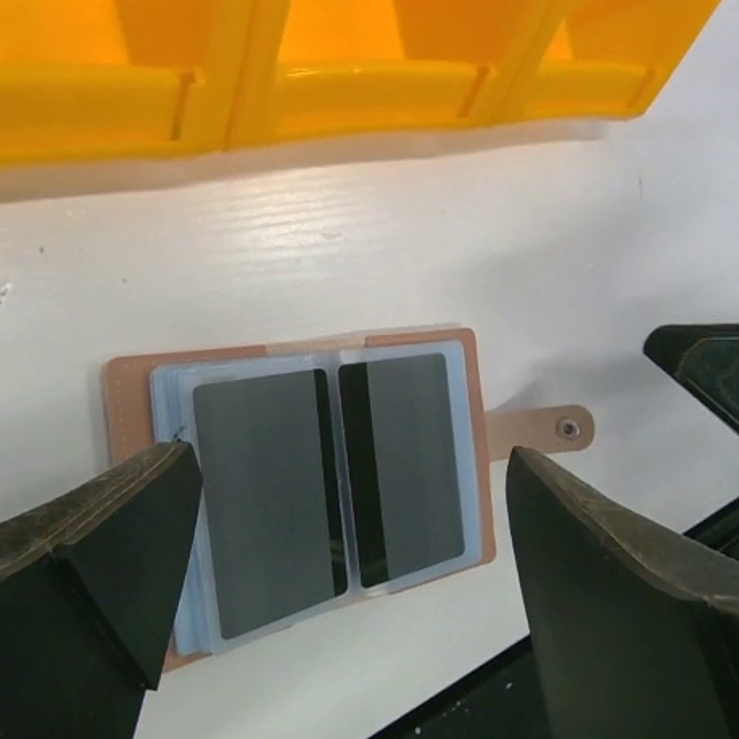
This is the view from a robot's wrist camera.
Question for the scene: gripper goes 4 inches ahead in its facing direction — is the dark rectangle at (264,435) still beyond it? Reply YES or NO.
NO

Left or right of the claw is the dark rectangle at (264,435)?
left

